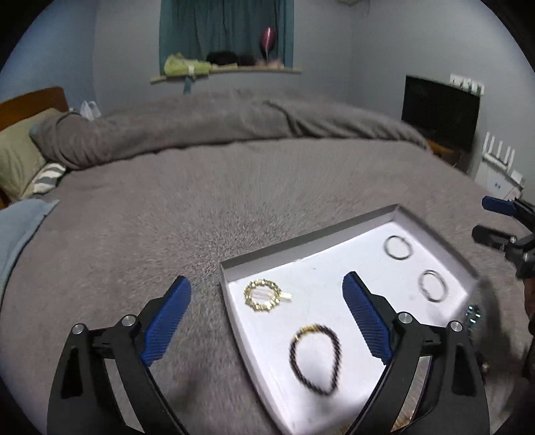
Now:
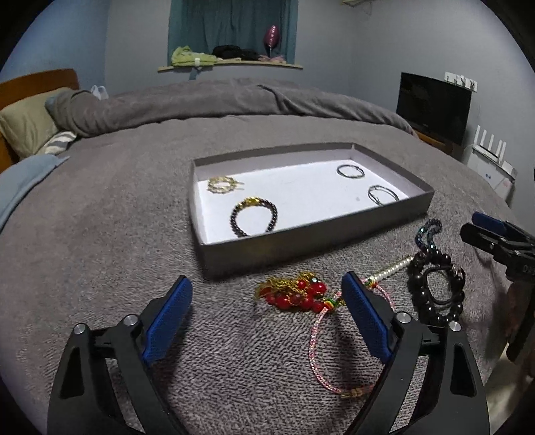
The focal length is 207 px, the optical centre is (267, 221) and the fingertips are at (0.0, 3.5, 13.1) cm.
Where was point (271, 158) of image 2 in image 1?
[311, 244]
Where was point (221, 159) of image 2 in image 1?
[254, 254]
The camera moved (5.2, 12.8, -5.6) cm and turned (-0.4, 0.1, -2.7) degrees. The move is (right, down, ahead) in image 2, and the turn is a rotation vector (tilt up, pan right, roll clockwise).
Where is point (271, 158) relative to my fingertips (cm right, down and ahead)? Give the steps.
Match in image 1: (311, 244)
Lens distortion: small
Corrected for the turn = (311, 244) rotated by (0.4, -0.1, 2.7) degrees = (309, 245)
Shift in y = 245 - 158 = 87 px
Pixels from centre = 245 - 221 = 24 px
Depth = (focal length · move down - pixels from centre · move ahead) / shift = (207 · 12.8 - 24 · (-5.6)) / 87 = (2649.6 - (-134.4)) / 87 = 2784 / 87 = 32.0 cm
Right of the camera ≈ 0.5 cm
Down from the camera ≈ -10.2 cm
Offset = (right, down, depth) - fingertips = (0.5, -10.2, 32.0) - (0.0, 3.5, 13.1) = (0.5, -13.7, 18.9) cm
Would the fingertips close on that exact spot? no
